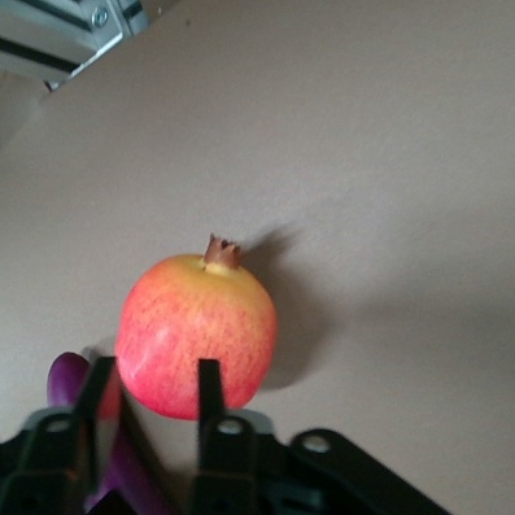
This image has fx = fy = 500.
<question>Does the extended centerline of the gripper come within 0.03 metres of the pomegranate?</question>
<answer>Yes.</answer>
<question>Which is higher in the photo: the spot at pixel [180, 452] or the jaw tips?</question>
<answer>The jaw tips.</answer>
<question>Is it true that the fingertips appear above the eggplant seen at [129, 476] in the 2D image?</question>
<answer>Yes.</answer>
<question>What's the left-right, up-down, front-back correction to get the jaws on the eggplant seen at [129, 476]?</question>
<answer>0.023 metres left / 0.102 metres down / 0.100 metres forward.</answer>
